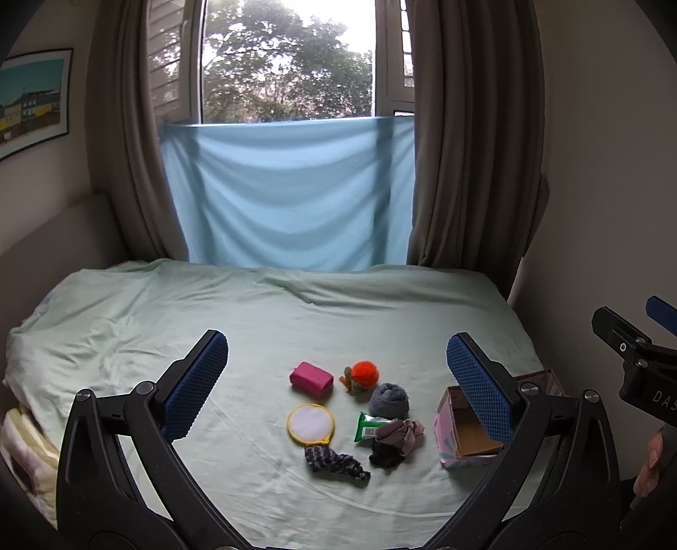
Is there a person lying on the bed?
No, nobody is lying there
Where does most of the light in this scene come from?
Daylight through the window
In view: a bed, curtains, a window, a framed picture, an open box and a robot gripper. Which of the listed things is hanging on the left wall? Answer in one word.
Picture
How far is the green packet seen at [367, 425] from the pink sponge seen at [311, 378]?
A string stretched from the green packet seen at [367, 425] to the pink sponge seen at [311, 378] would measure 18.7 cm.
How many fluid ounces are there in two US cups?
Two US cups hold 16 US fluid ounces.
